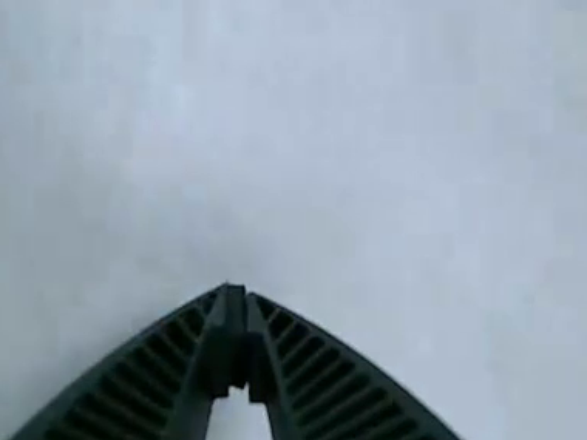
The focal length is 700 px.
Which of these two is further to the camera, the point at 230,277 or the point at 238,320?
the point at 230,277

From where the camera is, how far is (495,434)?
13.9 cm

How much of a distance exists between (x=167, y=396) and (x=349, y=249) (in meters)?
0.055

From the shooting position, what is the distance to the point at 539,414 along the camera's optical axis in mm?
139

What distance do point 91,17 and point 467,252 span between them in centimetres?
9.5

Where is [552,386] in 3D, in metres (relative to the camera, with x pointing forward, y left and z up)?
(0.140, -0.051, -0.033)

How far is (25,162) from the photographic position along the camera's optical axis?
0.148 m

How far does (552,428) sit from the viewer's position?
13.9 centimetres

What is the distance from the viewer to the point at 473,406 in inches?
5.49

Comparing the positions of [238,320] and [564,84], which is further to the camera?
[564,84]

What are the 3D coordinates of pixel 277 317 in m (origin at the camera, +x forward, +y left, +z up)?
(0.119, 0.003, -0.017)

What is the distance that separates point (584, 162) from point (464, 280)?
35 millimetres

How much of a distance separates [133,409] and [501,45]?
0.341ft

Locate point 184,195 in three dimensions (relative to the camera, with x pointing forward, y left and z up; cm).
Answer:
(14.6, 2.3, 0.5)

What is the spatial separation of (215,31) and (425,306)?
0.073 m

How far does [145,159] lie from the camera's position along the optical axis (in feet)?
0.483

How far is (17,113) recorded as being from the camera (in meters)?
0.150

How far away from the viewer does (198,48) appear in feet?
0.491

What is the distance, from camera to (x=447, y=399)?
5.50 inches

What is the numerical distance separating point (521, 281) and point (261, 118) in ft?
0.207
